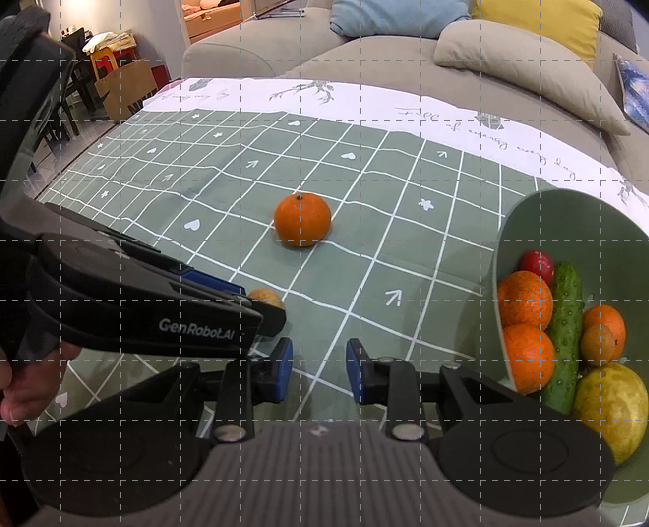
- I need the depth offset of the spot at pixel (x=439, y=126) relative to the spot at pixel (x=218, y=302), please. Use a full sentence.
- The difference in camera distance, the spot at pixel (x=439, y=126) minus the spot at pixel (x=218, y=302), is 242 millimetres.
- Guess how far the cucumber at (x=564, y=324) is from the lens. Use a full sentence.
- The camera is separated from the cucumber at (x=564, y=324) by 145 millimetres.
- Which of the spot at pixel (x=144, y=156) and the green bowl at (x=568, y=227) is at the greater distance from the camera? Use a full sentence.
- Between the spot at pixel (x=144, y=156) and the green bowl at (x=568, y=227), the one lying at greater depth is the spot at pixel (x=144, y=156).
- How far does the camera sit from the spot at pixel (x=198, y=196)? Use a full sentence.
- Measured from the camera, the spot at pixel (x=198, y=196) is 290 millimetres away.
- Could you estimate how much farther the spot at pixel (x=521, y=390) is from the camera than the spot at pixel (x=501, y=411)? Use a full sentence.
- The depth offset of the spot at pixel (x=521, y=390) relative to the spot at pixel (x=501, y=411) is 62 millimetres.
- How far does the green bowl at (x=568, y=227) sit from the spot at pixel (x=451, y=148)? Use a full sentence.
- From the spot at pixel (x=451, y=148) to the green bowl at (x=568, y=227) it is 191 millimetres.
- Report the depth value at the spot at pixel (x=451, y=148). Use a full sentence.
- The range from the camera to the spot at pixel (x=451, y=148) is 315 millimetres.
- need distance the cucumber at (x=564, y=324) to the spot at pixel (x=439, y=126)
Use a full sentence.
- The estimated distance from the spot at pixel (x=439, y=126) to the cucumber at (x=564, y=324) is 304 millimetres.
